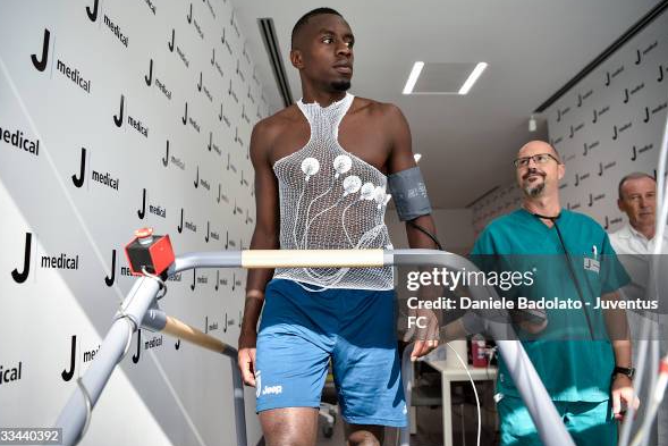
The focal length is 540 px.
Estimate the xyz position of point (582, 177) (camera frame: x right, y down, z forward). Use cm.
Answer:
(239, -44, 520)

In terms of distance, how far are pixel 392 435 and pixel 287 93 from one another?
3.93m

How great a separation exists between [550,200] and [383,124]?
0.92 m

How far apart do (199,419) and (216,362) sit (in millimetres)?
402

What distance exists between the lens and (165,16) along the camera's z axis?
2174 millimetres

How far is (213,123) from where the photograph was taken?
9.67 feet

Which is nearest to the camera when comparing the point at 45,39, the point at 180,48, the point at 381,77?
the point at 45,39

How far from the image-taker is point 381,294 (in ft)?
4.26

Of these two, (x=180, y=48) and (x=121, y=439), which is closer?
(x=121, y=439)

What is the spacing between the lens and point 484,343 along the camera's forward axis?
350cm

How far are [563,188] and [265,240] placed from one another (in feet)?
16.4

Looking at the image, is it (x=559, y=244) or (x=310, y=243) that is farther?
(x=559, y=244)

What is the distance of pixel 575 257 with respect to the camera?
70.3 inches

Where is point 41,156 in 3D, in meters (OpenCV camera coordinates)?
(-0.67, -0.15, 1.24)

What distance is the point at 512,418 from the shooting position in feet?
5.70

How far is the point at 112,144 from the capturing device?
1630 millimetres

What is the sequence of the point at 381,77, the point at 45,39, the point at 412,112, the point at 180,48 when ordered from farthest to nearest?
the point at 412,112, the point at 381,77, the point at 180,48, the point at 45,39

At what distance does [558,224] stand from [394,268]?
0.87m

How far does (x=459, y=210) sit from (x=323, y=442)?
863 cm

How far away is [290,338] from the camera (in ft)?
3.93

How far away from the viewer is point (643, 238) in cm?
299

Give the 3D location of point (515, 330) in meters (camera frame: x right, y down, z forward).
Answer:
(0.29, 0.17, 0.88)

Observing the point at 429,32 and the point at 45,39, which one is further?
the point at 429,32
